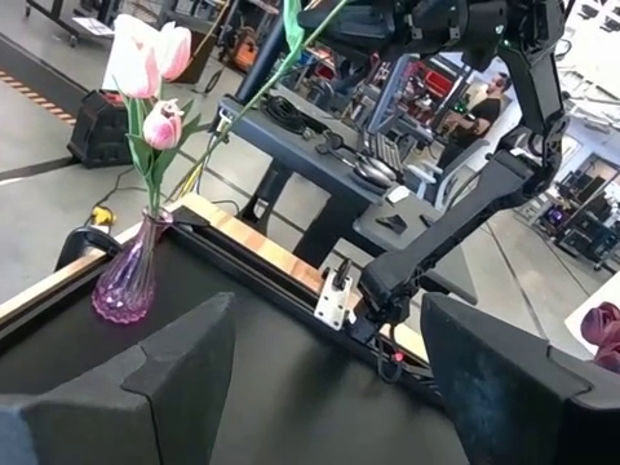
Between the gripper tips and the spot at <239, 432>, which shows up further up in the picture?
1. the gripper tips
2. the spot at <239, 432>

1. the gripper tips

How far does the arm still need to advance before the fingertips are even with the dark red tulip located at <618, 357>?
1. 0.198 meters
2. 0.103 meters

1. 0.198 meters

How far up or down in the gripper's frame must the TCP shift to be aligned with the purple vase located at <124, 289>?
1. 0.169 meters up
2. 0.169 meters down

2. 0.169 meters down

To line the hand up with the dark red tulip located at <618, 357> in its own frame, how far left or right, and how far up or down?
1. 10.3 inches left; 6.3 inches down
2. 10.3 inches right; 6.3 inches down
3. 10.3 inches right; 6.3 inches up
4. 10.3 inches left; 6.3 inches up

2. 10.3 inches right; 6.3 inches down

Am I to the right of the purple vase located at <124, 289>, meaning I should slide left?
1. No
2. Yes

2. Yes

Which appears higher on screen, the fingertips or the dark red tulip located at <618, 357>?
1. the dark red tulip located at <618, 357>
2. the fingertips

2. the fingertips

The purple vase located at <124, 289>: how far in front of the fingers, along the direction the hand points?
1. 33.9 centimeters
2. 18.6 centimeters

1. 33.9 centimeters

